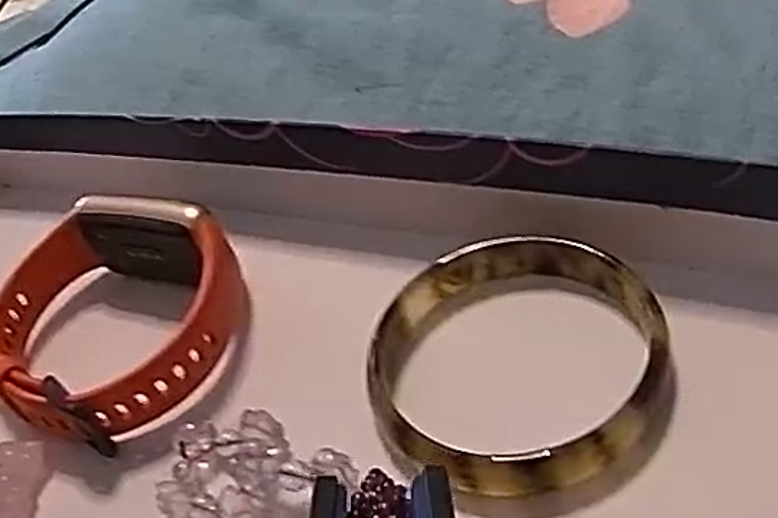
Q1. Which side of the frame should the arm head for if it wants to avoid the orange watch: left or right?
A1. Right.

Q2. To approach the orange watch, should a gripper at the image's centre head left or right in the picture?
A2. Left.

